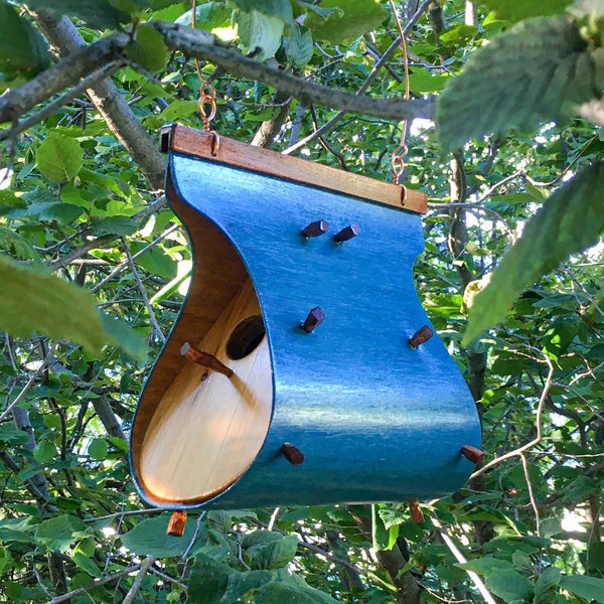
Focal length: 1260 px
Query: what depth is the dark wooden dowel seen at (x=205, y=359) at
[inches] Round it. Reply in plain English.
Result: Around 36 inches.
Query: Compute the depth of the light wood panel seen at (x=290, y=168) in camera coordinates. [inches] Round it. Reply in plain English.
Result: Approximately 37 inches.
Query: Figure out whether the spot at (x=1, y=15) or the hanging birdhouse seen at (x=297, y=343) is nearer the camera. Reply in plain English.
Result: The spot at (x=1, y=15) sits closer.
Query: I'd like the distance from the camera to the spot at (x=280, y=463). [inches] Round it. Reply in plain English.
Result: 33 inches from the camera.
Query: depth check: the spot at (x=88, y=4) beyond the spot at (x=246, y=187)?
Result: No
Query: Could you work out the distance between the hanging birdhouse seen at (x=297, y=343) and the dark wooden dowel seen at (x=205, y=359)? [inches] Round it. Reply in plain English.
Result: Around 3 inches, point to point.
